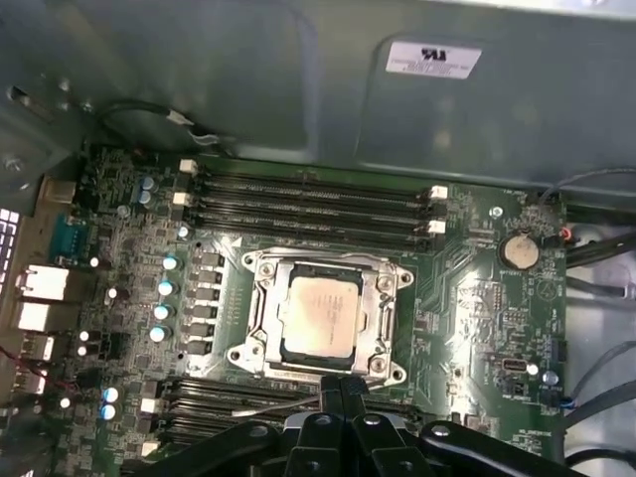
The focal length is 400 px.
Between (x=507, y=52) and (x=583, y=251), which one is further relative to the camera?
(x=583, y=251)

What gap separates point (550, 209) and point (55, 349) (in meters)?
0.308

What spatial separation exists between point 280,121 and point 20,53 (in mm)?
112

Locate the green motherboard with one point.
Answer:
[467, 298]

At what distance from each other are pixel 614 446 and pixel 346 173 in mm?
232

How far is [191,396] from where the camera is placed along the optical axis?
0.743ft

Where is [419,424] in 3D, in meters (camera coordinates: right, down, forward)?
(0.057, 0.099, 0.215)

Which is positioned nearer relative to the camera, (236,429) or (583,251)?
(236,429)

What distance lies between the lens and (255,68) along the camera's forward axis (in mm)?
158

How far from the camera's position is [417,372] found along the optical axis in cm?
23.1

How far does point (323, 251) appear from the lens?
241 mm

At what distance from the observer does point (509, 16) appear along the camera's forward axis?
10.5cm

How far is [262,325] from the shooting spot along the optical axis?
23.0cm

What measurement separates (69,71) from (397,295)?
0.662 feet

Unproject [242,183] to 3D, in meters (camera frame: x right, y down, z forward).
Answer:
(-0.046, -0.038, 0.249)

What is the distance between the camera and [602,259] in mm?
250

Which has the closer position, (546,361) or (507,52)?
(507,52)

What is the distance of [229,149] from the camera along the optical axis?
0.248 meters
